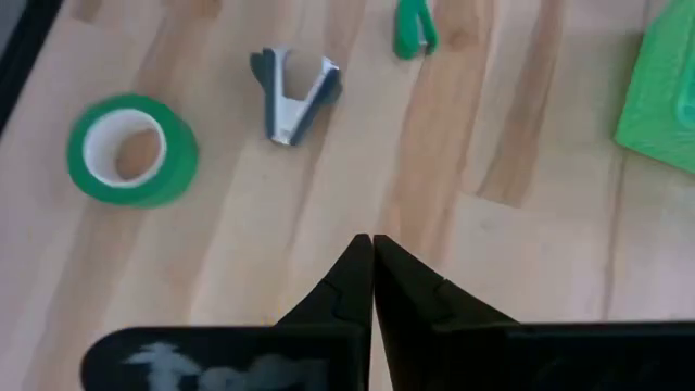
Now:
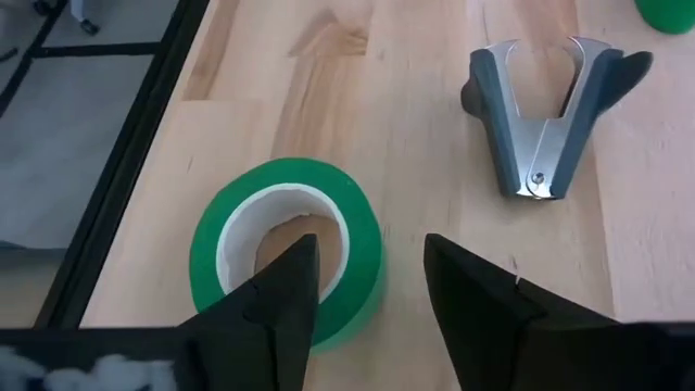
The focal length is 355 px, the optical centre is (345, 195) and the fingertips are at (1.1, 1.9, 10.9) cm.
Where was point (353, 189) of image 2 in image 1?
[176, 122]
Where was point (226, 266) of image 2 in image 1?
[91, 158]
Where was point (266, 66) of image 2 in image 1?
[142, 8]
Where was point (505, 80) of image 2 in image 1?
[280, 71]
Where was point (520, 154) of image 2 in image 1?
[280, 117]
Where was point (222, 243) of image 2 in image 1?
[86, 143]
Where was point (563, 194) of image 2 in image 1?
[296, 144]
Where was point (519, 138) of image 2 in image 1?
[281, 107]
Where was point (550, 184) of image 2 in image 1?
[289, 138]
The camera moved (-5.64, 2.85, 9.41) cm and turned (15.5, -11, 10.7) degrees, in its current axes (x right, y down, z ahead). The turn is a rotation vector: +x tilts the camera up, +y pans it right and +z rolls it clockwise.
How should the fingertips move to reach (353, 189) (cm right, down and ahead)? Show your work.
Match in image 1: (176, 122)
Lens distortion: small
Corrected for the turn = (176, 122) rotated by (-15.5, 11, -10.7) degrees = (253, 244)
Shift in x = 253 − 353 = -100 px
Pixels from centre = 253 − 345 = -92 px
Depth = (focal length × move right − pixels from centre × move ahead) / shift = (355 × (-5.64) − (-92) × 9.41) / (-100) = (-2002.2 − (-865.72)) / (-100) = -1136.48 / (-100) = 11.4 cm
Right of the camera = (x − centre x) × depth / focal length = (353 − 345) × 11.4 / 355 = 0.3 cm
Down from the camera = (y − centre y) × depth / focal length = (189 − 195) × 11.4 / 355 = -0.2 cm
Offset = (right, down, depth) − fingertips = (0.3, -0.2, 11.4) − (1.1, 1.9, 10.9) = (-0.8, -2.1, 0.5) cm
Between the fingers? maybe
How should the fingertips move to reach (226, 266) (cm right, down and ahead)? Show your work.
Match in image 1: (91, 158)
Lens distortion: too large to triangulate
Estimated depth ≈ 10.0 cm
Right of the camera = (x − centre x) × depth / focal length = (226 − 345) × 10.0 / 355 = -3.4 cm
Down from the camera = (y − centre y) × depth / focal length = (266 − 195) × 10.0 / 355 = 2.0 cm
Offset = (right, down, depth) − fingertips = (-3.4, 2.0, 10.0) − (1.1, 1.9, 10.9) = (-4.5, 0.1, -0.9) cm
Between the fingers? maybe
